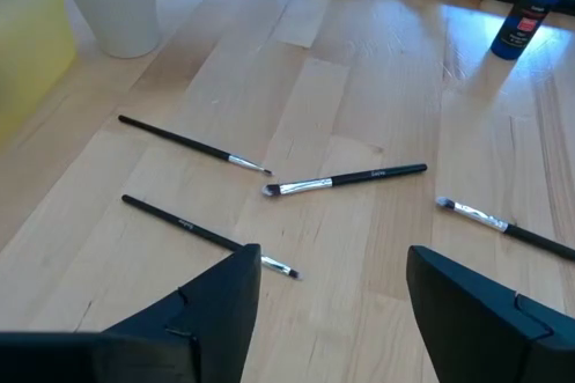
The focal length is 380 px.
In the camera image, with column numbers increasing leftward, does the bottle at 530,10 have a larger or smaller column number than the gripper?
Smaller
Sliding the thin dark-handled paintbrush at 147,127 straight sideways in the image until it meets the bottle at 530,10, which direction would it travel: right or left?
Right
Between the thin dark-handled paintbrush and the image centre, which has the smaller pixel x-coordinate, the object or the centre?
The object
